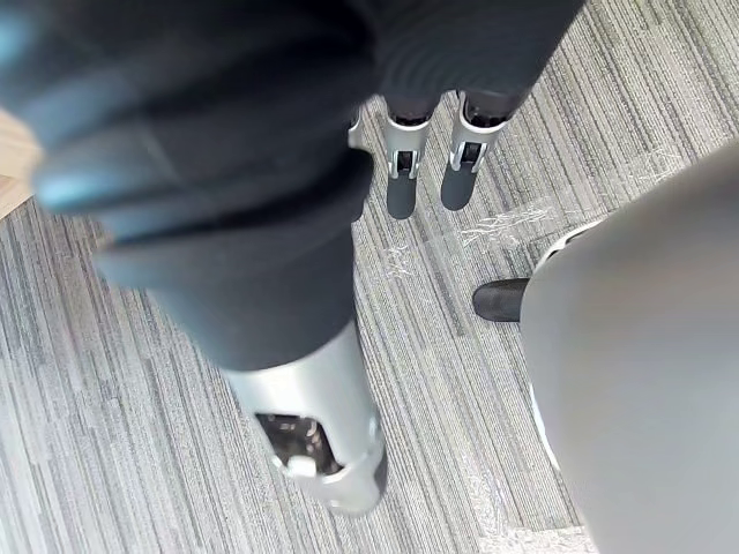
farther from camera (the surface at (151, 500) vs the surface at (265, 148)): The surface at (151, 500)
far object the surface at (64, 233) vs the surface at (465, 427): The surface at (64, 233)
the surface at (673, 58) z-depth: 49.0 cm
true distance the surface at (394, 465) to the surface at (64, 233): 103.3 cm
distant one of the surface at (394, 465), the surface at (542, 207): The surface at (394, 465)
